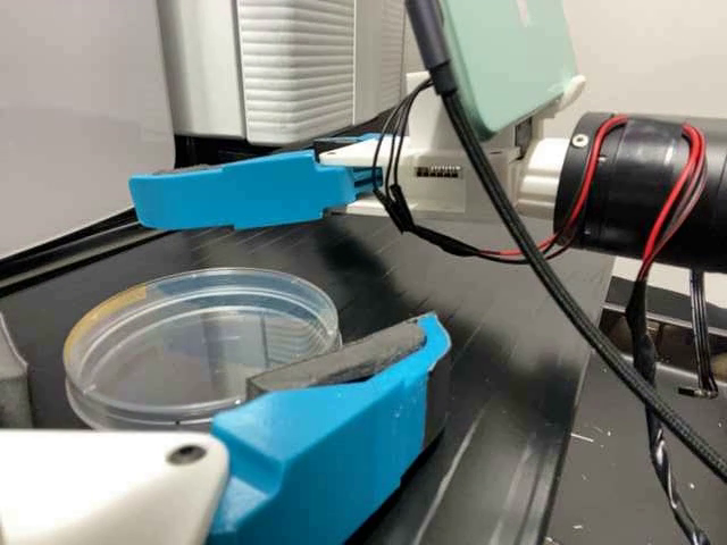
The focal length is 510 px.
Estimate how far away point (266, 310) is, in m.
0.218
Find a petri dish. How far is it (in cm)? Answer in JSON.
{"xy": [199, 345], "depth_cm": 19.4}
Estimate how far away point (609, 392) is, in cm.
44.3
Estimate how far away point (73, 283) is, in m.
0.260
